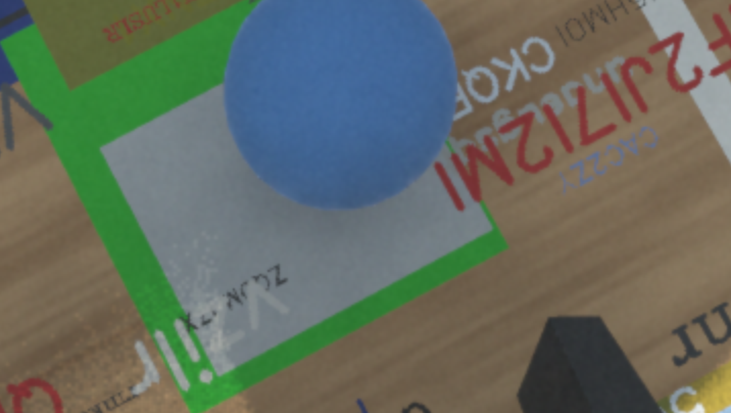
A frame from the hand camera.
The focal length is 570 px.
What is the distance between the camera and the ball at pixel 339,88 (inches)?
3.2
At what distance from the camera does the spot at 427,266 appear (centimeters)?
11.8
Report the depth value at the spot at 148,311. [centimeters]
11.2
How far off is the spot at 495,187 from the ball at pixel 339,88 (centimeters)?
5.2
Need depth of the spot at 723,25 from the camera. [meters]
0.130
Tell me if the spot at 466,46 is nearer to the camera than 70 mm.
no
